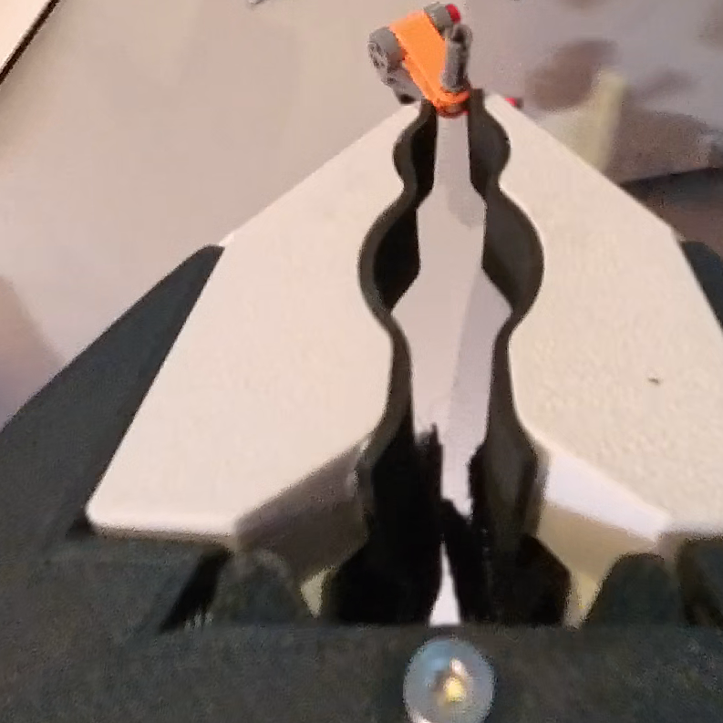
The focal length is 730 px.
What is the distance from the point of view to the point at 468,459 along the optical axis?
0.606 feet

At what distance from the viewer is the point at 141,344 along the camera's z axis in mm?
86

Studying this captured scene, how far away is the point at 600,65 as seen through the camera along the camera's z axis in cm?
17.7

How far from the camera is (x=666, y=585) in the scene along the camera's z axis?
0.202ft

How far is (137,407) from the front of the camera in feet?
0.26

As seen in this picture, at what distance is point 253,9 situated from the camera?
0.24 m
